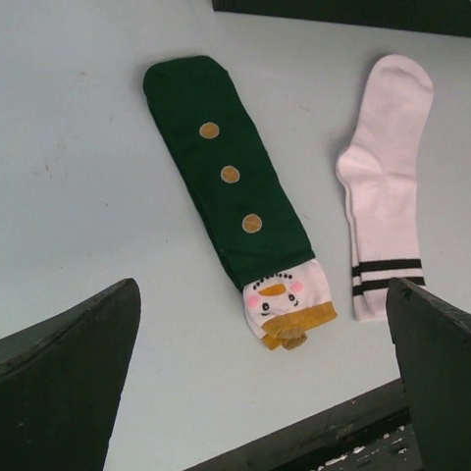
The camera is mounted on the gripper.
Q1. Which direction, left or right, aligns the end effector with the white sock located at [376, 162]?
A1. right

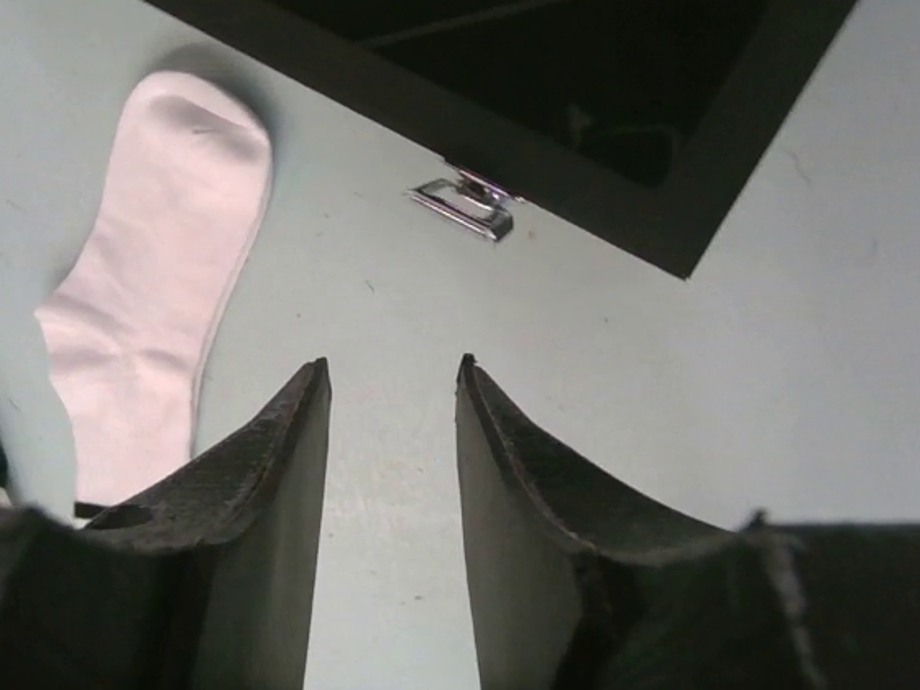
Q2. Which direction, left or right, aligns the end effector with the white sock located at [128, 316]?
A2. left

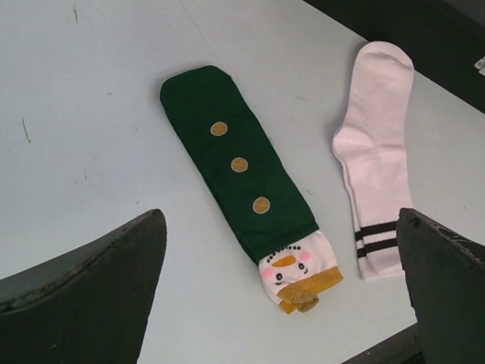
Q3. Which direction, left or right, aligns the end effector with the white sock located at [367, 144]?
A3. right

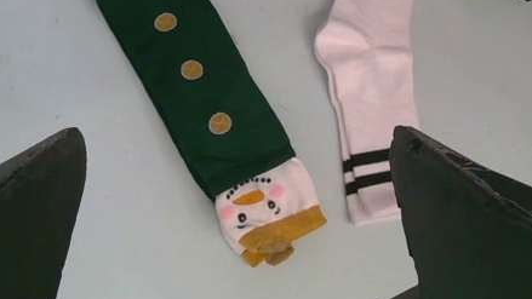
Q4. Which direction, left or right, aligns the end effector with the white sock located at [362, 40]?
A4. right

